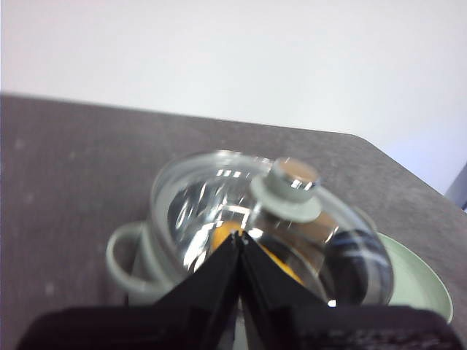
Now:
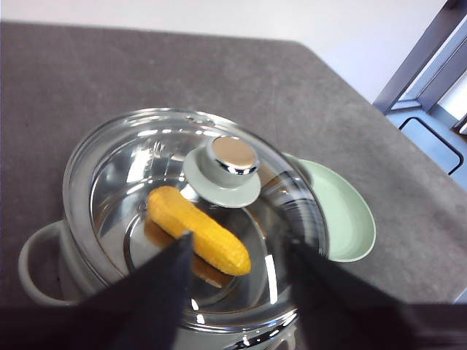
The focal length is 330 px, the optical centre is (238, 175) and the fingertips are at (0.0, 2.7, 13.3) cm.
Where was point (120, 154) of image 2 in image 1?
[196, 187]
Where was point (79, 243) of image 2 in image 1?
[158, 232]
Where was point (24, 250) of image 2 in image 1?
[111, 241]
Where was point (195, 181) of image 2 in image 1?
[263, 195]
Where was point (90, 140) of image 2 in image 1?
[172, 168]
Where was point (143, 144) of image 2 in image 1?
[215, 185]
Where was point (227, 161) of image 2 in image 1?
[292, 173]
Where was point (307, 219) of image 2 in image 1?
[370, 262]
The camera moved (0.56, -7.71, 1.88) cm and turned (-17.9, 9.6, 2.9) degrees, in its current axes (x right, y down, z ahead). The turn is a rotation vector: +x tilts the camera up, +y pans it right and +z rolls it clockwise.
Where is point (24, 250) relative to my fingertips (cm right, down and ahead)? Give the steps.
Same point in image 1: (111, 241)
Lens distortion: small
Without the rotation = (111, 241) rotated by (17.9, -9.6, -2.9) degrees = (46, 146)
Disparity in y = 146 - 250 = -104 px
Pixels from centre = 146 - 175 = -29 px
Depth = (focal length * move down - pixels from centre * move ahead) / disparity = (330 * (-7.71) - (-29) * 1.88) / (-104) = (-2544.3 - (-54.52)) / (-104) = -2489.78 / (-104) = 23.9 cm
Right of the camera = (x - centre x) * depth / focal length = (24 - 238) * 23.9 / 330 = -15.5 cm
Down from the camera = (y - centre y) * depth / focal length = (250 - 175) * 23.9 / 330 = 5.4 cm
Offset = (right, down, depth) - fingertips = (-15.5, 5.4, 23.9) - (0.0, 2.7, 13.3) = (-15.5, 2.7, 10.6) cm
Between the fingers? no
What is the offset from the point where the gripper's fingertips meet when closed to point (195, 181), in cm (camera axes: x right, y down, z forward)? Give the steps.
Same point in image 1: (263, 195)
Lens distortion: small
Without the rotation = (263, 195) rotated by (17.9, -9.6, -2.9) degrees = (205, 90)
Disparity in y = 90 - 181 = -91 px
Pixels from centre = 90 - 175 = -85 px
Depth = (focal length * move down - pixels from centre * move ahead) / disparity = (330 * (-7.71) - (-85) * 1.88) / (-91) = (-2544.3 - (-159.8)) / (-91) = -2384.5 / (-91) = 26.2 cm
Right of the camera = (x - centre x) * depth / focal length = (195 - 238) * 26.2 / 330 = -3.4 cm
Down from the camera = (y - centre y) * depth / focal length = (181 - 175) * 26.2 / 330 = 0.5 cm
Offset = (right, down, depth) - fingertips = (-3.4, 0.5, 26.2) - (0.0, 2.7, 13.3) = (-3.4, -2.2, 12.9) cm
Between the fingers? no
